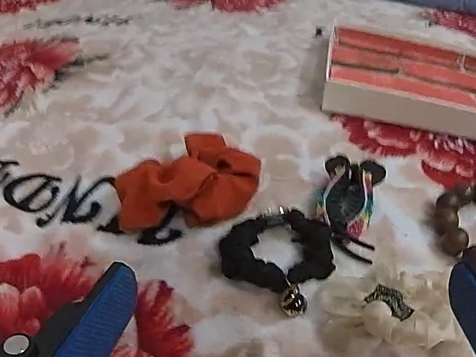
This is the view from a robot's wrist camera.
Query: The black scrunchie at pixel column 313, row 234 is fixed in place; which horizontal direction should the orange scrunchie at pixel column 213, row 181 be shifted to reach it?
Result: Right
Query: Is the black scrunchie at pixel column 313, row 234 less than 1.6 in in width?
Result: No
